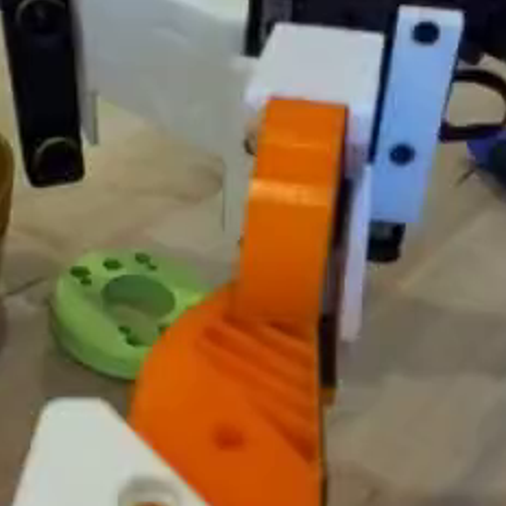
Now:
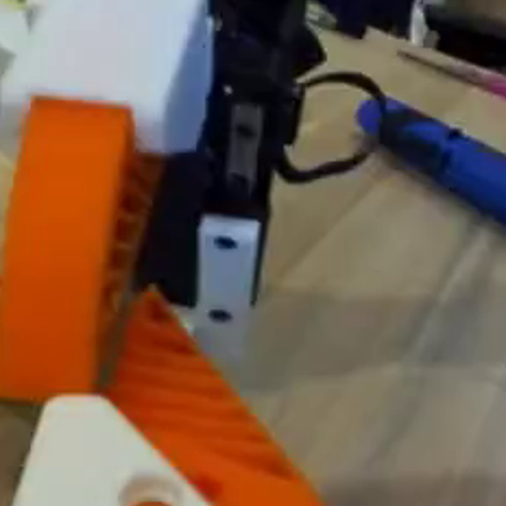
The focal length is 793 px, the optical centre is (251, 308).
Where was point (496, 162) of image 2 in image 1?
out of view
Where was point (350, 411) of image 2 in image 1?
[447, 425]
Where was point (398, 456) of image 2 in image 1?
[492, 475]
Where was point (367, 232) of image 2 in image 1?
[474, 255]
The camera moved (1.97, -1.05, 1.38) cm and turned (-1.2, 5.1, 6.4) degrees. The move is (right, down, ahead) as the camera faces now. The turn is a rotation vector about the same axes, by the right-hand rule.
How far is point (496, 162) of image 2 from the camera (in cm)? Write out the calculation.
Same point in image 1: out of view, so can't triangulate
Depth ~ 61.8 cm
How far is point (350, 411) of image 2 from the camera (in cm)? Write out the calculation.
Same point in image 1: (447, 425)
Lens distortion: small
Corrected for the turn = (447, 425) rotated by (1.2, -5.1, -6.4) degrees = (384, 388)
Shift in x = 384 - 350 = 34 px
Pixels from centre = 384 - 251 = 133 px
Depth = (focal length * move right - pixels from centre * move ahead) / shift = (793 * 1.97 - 133 * 1.38) / 34 = (1562.21 - 183.54) / 34 = 1378.67 / 34 = 40.5 cm
